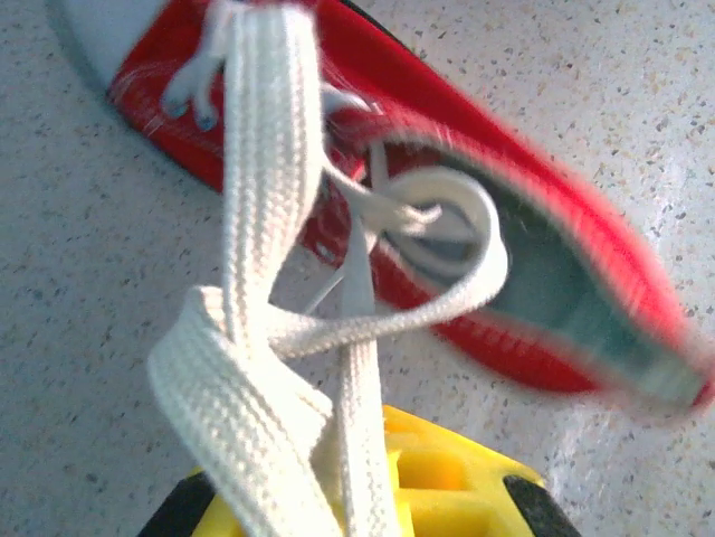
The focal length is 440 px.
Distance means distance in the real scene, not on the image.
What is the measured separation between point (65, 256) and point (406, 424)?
187mm

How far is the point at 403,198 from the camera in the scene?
0.356 ft

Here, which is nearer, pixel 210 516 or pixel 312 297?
pixel 210 516

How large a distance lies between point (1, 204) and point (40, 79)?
0.061m

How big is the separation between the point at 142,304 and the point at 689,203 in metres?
0.233

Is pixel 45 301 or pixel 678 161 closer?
pixel 678 161

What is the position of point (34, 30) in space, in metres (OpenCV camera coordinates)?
(-0.153, -0.112, 0.204)

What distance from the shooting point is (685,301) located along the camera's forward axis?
17.1 cm

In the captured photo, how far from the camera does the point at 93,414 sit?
0.191 metres

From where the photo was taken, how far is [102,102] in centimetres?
19.8

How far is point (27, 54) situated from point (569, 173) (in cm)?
25.2

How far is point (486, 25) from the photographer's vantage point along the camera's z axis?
18.4cm

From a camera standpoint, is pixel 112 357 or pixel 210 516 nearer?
pixel 210 516

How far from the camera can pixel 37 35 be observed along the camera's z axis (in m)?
0.203

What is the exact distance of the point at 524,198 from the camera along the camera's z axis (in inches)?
4.27

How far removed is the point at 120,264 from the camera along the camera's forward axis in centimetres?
19.3

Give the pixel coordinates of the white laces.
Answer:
(263, 168)

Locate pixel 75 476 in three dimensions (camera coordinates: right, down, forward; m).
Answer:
(-0.125, 0.092, 0.190)

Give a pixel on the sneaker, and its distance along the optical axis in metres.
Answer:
[391,67], 0.131 metres
